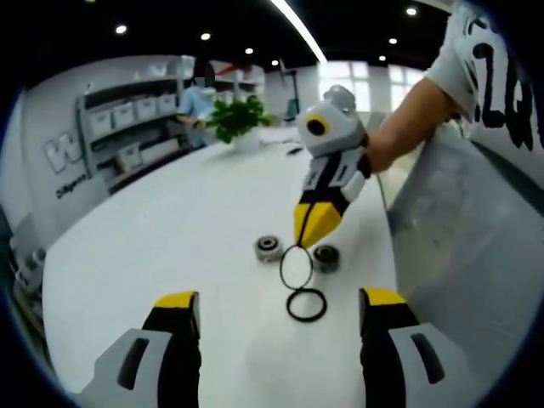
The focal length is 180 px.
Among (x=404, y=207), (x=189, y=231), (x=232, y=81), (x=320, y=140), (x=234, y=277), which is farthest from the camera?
(x=232, y=81)

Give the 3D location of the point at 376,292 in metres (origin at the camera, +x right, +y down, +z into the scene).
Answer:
(0.063, 0.053, 0.092)

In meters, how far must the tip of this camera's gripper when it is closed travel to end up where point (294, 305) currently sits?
0.088

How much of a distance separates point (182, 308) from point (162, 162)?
9.154 ft

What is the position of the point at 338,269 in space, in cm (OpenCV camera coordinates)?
(8.2, 8.1, 22.1)

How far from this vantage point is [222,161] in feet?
2.623

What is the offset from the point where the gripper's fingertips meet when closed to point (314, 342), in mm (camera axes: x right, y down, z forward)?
(35, 74, 27)

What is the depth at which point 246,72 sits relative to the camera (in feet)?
10.394

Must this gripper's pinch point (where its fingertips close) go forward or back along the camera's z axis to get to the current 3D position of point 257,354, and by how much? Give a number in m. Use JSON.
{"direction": "forward", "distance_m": 0.020}

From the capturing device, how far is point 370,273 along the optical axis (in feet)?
0.671

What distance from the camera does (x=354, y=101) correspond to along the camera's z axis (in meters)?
0.181

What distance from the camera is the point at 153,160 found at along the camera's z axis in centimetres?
191.8

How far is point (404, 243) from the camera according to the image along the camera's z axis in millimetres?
270

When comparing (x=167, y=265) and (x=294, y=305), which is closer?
(x=294, y=305)

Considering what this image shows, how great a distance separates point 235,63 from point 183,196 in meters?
4.591

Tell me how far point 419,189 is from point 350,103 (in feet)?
0.658

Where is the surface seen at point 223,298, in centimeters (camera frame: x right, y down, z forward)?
(-6.7, 11.2, 19.9)

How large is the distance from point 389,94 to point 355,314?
16.703 ft

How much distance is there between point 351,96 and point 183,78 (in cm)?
270.2

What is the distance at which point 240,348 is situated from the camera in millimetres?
141

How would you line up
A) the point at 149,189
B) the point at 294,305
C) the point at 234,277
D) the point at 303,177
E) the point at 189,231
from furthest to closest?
the point at 149,189, the point at 303,177, the point at 189,231, the point at 234,277, the point at 294,305

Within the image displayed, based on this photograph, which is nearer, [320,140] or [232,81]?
[320,140]

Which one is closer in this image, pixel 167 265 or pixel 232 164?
pixel 167 265

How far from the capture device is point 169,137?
230.5 centimetres

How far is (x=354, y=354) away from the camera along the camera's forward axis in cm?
12.0

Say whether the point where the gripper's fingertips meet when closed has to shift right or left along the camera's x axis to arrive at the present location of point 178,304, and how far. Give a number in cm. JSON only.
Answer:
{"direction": "left", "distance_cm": 5.9}

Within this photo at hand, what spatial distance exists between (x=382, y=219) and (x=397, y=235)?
1.84 inches
